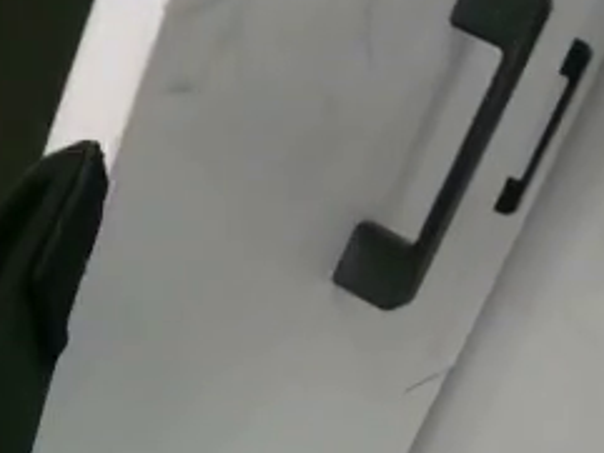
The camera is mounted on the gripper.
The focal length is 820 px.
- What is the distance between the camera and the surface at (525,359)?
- 25.4 inches
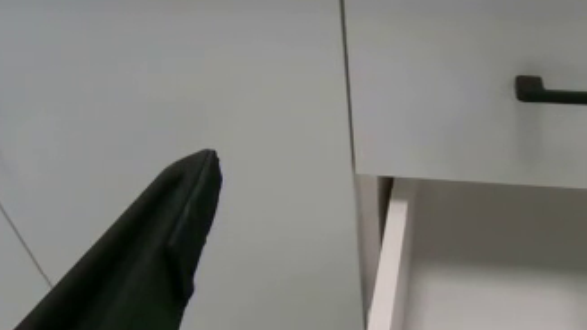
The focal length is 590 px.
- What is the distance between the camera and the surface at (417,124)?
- 19.1 inches
